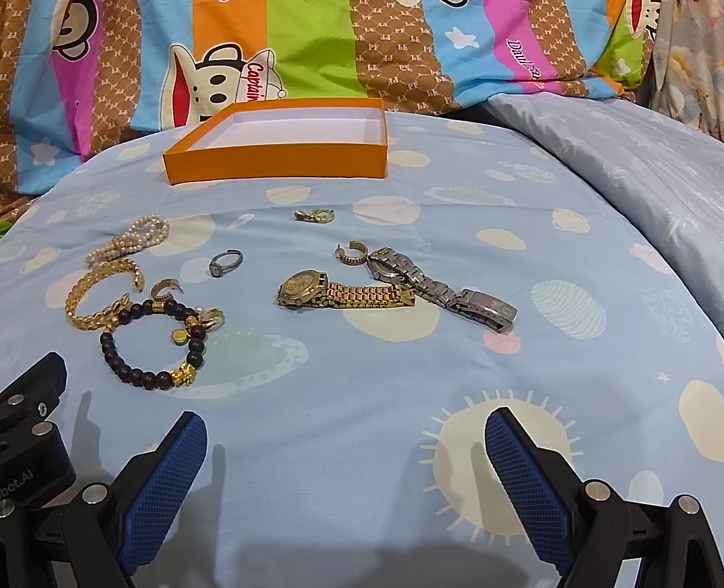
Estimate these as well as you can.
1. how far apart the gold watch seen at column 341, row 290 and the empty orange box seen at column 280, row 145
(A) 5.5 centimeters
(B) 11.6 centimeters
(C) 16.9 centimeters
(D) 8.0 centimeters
(C) 16.9 centimeters
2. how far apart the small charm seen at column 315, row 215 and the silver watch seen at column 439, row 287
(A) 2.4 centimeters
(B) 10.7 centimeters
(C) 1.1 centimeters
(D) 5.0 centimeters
(B) 10.7 centimeters
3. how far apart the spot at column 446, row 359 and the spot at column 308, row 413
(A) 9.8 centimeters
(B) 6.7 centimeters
(B) 6.7 centimeters
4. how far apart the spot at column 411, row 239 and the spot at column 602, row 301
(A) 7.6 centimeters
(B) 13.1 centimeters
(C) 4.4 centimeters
(B) 13.1 centimeters
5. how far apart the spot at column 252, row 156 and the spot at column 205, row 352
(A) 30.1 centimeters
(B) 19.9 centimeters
(B) 19.9 centimeters
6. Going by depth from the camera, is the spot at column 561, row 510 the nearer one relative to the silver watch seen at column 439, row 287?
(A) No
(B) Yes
(B) Yes
